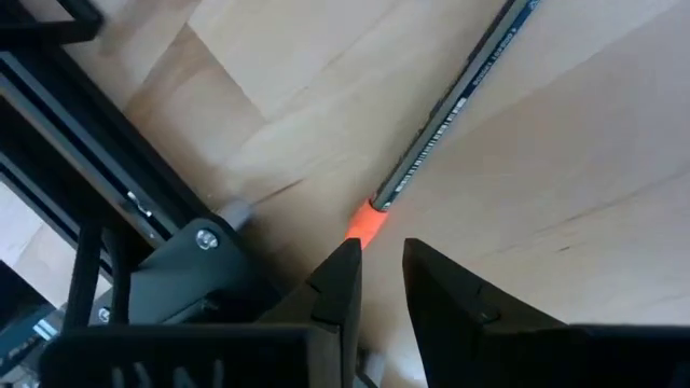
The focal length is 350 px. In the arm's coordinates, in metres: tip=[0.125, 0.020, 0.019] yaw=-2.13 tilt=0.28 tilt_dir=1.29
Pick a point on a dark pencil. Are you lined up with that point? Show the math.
Dark pencil: at (453, 108)
Going straight down, the gripper lands at: (397, 207)
Gap right in the picture ≈ 0.018 m
Gap up in the picture ≈ 0.042 m
Picture right, in the arm's axes = (cos(yaw), sin(yaw)) = (cos(-2.13), sin(-2.13)) = (-0.531, -0.848)
Picture up, in the arm's axes = (-sin(yaw), cos(yaw)) = (0.848, -0.531)
Move = gap right × picture right + gap up × picture up = 0.018 × (-0.531, -0.848) + 0.042 × (0.848, -0.531) = (0.026, -0.038) m
New position = tip + move = (0.125, 0.020) + (0.026, -0.038) = (0.151, -0.018) m
Length of the move = √(0.026² + (-0.038)²) = 0.046 m
Lined up (within 0.02 m)? 0.046 ≥ 0.02, so no
